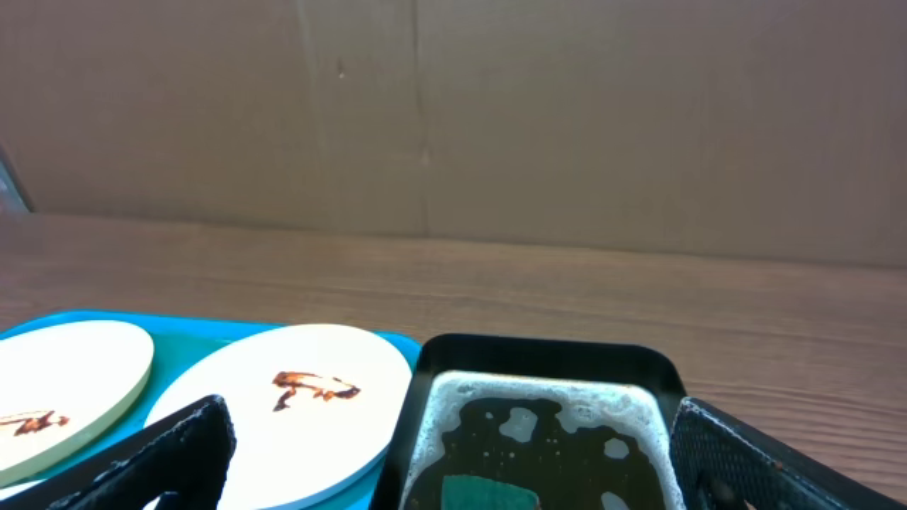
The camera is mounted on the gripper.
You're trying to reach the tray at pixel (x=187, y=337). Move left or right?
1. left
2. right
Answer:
1. left
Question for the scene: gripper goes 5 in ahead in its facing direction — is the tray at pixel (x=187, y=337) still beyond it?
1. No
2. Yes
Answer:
2. Yes
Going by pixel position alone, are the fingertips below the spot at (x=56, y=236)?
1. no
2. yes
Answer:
2. yes
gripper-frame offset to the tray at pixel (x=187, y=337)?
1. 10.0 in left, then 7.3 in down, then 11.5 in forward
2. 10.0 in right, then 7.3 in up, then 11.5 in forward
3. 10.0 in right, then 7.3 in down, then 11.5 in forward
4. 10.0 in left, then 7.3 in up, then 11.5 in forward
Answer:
1. 10.0 in left, then 7.3 in down, then 11.5 in forward
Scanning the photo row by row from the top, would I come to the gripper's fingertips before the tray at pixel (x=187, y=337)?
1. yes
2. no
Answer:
2. no
